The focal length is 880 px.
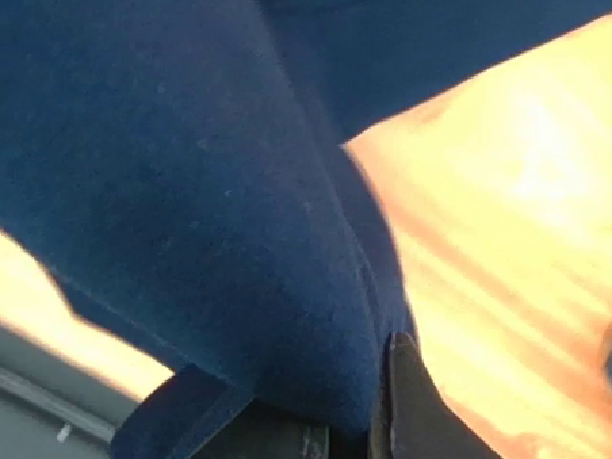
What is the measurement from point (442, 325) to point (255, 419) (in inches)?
11.85

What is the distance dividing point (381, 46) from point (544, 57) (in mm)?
78

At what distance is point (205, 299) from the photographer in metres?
0.110

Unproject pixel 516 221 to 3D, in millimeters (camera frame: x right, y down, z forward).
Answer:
(95, -4, 388)

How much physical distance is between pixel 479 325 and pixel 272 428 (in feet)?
1.030

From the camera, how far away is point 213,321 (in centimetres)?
11.0

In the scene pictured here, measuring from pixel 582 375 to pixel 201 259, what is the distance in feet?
1.164

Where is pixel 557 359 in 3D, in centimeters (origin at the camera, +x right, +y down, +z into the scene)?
(12.3, 6.3, 41.7)

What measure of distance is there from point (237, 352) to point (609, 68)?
0.318 meters

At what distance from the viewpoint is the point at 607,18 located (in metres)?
0.372

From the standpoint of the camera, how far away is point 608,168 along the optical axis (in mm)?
395

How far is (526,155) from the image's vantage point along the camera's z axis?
0.380 meters

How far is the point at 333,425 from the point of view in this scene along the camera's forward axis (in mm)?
100

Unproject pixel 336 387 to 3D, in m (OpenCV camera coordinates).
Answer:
(0.004, 0.020, 0.107)

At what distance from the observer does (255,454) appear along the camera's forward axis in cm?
9.0

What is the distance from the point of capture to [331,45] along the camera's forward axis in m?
0.335

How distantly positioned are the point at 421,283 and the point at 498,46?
0.350 ft

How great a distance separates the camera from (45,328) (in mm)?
342
